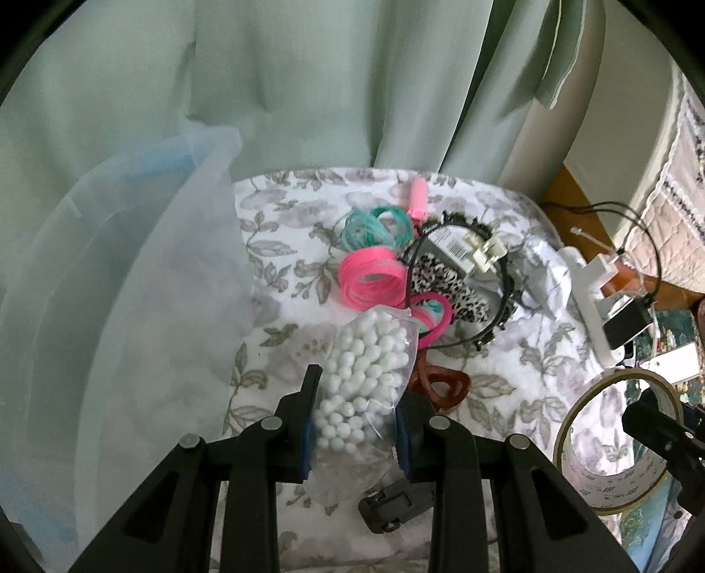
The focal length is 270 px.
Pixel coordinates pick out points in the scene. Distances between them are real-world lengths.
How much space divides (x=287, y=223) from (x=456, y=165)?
281mm

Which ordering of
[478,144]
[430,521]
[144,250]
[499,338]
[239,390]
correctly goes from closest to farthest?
1. [144,250]
2. [430,521]
3. [239,390]
4. [499,338]
5. [478,144]

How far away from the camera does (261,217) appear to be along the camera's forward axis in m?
0.34

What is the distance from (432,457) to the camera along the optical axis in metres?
0.07

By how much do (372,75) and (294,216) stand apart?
22.8 cm

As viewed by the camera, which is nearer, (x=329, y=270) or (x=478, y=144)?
(x=329, y=270)

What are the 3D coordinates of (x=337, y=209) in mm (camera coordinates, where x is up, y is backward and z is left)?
(123, -348, 17)

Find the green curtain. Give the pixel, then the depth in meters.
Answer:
[309, 88], 0.259 meters

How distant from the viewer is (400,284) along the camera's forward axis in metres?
0.24

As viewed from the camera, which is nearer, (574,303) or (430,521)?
(430,521)

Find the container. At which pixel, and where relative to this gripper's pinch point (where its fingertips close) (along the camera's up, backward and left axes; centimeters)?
(132, 309), offset (3.2, 5.1, 8.4)

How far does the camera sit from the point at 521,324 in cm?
26.1

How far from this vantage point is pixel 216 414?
195 millimetres

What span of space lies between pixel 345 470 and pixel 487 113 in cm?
42.3

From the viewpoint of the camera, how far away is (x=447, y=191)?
38.7 centimetres

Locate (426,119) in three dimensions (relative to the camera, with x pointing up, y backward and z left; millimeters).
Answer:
(247, -296, -103)

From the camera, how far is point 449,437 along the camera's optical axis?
7.1 centimetres

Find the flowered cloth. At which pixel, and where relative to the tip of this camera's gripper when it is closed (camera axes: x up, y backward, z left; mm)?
(282, 309), offset (27, -134, 67)

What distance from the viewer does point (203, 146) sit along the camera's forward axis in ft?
0.54

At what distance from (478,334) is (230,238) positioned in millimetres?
237
